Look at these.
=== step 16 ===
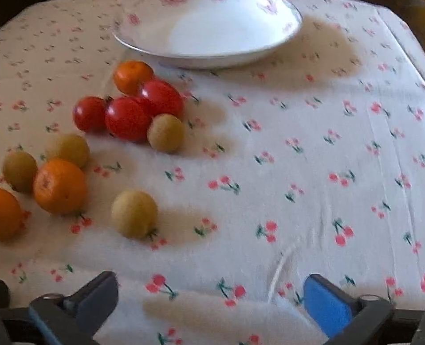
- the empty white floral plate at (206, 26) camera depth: 0.343 m
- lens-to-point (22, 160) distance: 0.197 m
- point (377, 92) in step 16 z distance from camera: 0.272 m
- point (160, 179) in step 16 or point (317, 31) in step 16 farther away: point (317, 31) in step 16
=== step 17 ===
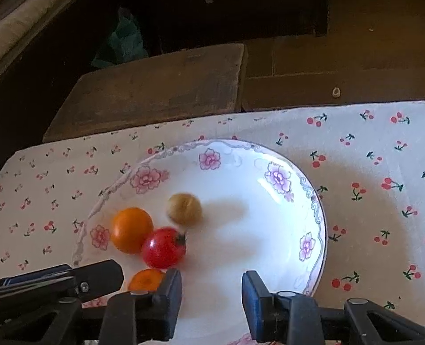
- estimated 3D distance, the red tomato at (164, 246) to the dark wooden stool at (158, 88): 0.253 m
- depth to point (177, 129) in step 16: 0.218 m
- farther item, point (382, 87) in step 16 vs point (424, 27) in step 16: point (424, 27) in step 16
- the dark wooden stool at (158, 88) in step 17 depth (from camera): 0.410 m
